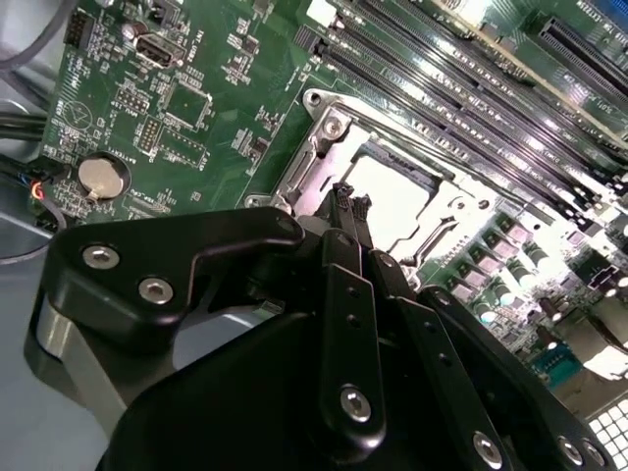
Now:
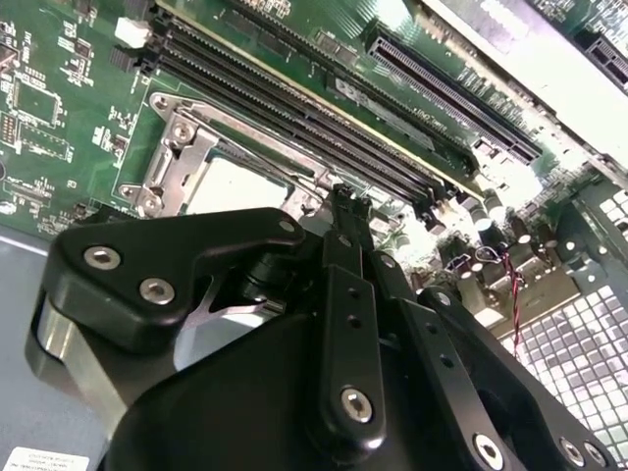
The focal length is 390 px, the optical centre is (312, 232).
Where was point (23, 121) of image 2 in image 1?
[167, 124]
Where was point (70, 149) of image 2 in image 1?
[205, 155]
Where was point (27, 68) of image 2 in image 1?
[189, 67]
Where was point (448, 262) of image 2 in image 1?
[591, 278]
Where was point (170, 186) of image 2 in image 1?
[307, 191]
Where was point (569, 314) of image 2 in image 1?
out of view
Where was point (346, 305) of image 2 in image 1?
on the gripper
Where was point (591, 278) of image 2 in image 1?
out of view
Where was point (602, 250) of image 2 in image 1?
out of view
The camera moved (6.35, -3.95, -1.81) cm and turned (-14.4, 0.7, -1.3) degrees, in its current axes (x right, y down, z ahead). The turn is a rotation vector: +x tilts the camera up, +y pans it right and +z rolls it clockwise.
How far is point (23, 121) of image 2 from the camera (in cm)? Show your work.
Match in image 1: (167, 124)
Lens distortion: small
With the camera's turn undone = (167, 124) rotated by (14.4, -0.7, 1.3) degrees = (149, 3)
Shift in x = 149 - 23 = 126 px
Pixels from centre = 149 - 312 = -163 px
Depth = (focal length * move right - pixels from centre * move ahead) / shift = (390 * 6.35 - (-163) * (-1.81)) / 126 = (2476.5 - 295.03) / 126 = 2181.47 / 126 = 17.3 cm
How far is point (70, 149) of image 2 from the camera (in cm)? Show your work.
Match in image 1: (205, 155)
Lens distortion: small
With the camera's turn undone = (205, 155) rotated by (14.4, -0.7, 1.3) degrees = (193, 42)
Shift in x = 193 - 70 = 123 px
Pixels from centre = 193 - 312 = -119 px
Depth = (focal length * move right - pixels from centre * move ahead) / shift = (390 * 6.35 - (-119) * (-1.81)) / 123 = (2476.5 - 215.39) / 123 = 2261.11 / 123 = 18.4 cm
